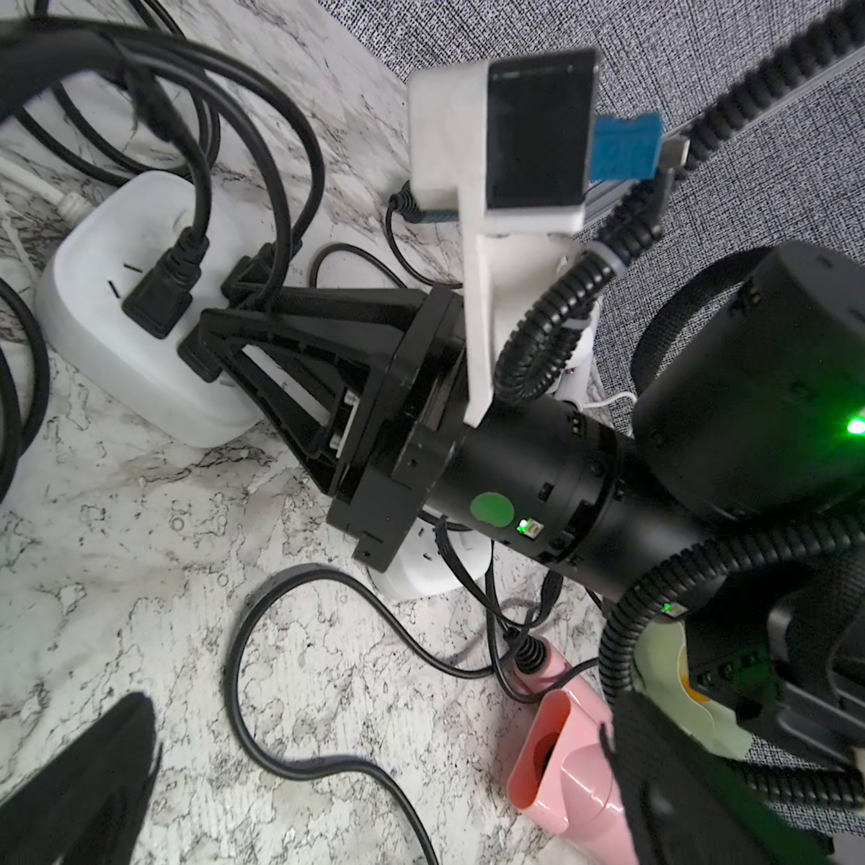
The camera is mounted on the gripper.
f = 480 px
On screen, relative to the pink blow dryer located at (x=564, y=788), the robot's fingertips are higher.
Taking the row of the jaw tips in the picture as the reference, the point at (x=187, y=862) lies below it.
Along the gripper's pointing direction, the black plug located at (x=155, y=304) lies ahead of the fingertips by 4.4 in.
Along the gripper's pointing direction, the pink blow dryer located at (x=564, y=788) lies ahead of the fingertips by 4.2 in.
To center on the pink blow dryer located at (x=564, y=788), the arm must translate right.
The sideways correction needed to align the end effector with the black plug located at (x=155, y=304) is 3.0 in left.
